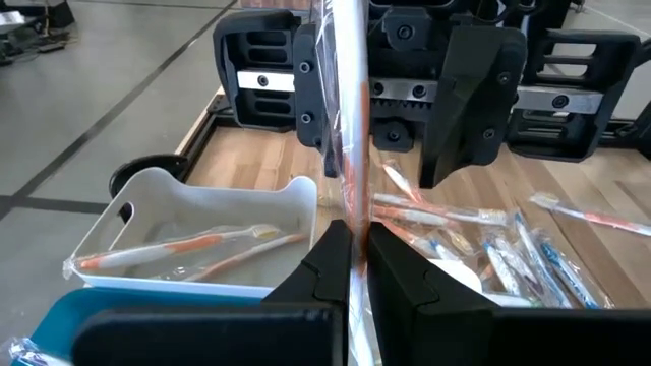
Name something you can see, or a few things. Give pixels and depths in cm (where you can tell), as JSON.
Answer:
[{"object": "clear wrapper", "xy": [350, 132]}, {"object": "orange handle", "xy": [174, 247], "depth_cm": 30.4}]

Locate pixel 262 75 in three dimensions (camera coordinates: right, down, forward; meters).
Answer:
(-0.034, -0.058, 0.175)

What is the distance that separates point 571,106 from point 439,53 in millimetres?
65

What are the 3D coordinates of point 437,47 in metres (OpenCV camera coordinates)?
(0.048, -0.060, 0.143)

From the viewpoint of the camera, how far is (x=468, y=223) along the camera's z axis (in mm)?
400

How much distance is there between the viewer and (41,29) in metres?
3.28

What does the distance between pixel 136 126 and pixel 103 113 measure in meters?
0.34

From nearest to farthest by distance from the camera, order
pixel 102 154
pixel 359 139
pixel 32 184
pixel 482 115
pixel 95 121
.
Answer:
pixel 359 139
pixel 482 115
pixel 32 184
pixel 102 154
pixel 95 121

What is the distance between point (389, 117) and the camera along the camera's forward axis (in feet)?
0.55

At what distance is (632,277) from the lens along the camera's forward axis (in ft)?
1.19

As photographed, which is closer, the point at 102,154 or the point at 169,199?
the point at 169,199

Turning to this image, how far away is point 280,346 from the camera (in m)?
0.04

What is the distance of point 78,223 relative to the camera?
1.52 metres

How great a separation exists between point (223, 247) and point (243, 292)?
0.332 feet

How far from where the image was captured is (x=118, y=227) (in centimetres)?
31.7

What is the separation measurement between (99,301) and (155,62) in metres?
3.26

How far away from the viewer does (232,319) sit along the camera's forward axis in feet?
0.11
